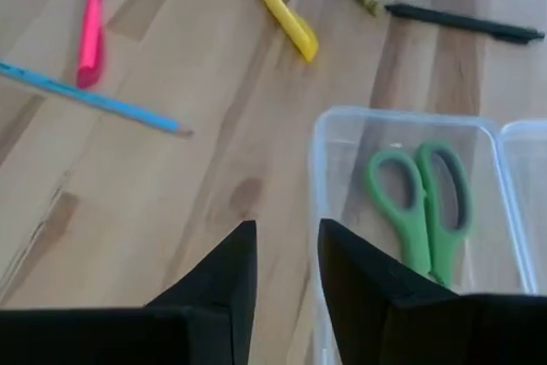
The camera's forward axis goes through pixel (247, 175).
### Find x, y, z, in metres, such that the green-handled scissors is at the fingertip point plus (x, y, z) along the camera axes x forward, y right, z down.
[0.119, 0.107, 0.022]

